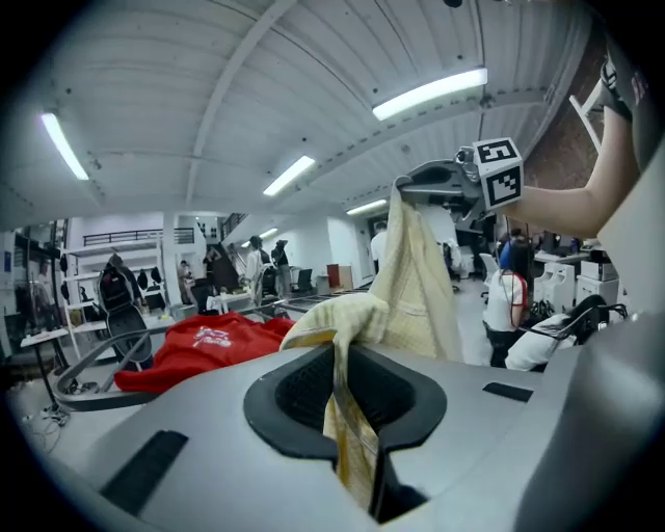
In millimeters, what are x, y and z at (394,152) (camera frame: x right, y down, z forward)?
(1009, -2022, 2382)

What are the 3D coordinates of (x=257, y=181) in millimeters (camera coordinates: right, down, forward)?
(-1579, -1644, 2684)

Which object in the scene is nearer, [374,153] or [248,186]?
[374,153]

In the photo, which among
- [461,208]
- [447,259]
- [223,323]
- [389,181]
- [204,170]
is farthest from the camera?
[389,181]

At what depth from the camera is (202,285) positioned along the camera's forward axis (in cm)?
263.2

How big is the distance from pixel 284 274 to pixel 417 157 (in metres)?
4.422

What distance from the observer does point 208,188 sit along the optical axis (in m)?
2.378

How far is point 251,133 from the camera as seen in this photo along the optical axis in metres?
1.533

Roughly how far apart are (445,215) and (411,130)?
3.487 metres

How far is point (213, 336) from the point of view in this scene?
0.339 metres

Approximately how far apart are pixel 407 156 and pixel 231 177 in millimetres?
3294

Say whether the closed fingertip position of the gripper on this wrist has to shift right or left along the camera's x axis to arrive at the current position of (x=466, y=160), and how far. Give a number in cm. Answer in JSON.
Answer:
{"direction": "right", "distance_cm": 19.0}

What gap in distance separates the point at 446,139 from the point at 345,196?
283.7cm

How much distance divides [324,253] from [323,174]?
7.393ft

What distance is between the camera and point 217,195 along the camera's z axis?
2.746 meters

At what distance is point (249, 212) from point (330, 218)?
218.0cm

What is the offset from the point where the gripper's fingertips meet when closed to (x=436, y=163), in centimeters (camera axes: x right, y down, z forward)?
(16.4, -23.0, 10.9)

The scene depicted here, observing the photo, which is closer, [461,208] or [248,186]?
[461,208]

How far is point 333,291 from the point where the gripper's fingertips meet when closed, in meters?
4.068

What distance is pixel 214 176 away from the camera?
211.1 centimetres

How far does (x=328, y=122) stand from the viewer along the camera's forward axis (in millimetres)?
1619

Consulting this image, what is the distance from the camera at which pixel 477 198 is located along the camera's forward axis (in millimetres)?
170

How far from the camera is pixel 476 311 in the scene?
6.327ft

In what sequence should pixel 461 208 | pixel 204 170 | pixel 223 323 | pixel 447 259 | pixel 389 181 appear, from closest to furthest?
pixel 461 208, pixel 223 323, pixel 204 170, pixel 447 259, pixel 389 181

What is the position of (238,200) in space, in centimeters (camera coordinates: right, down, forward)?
(-233.9, -153.5, 320.6)

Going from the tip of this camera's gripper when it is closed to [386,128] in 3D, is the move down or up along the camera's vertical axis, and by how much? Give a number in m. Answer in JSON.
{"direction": "up", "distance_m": 2.023}

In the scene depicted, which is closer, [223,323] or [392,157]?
[223,323]
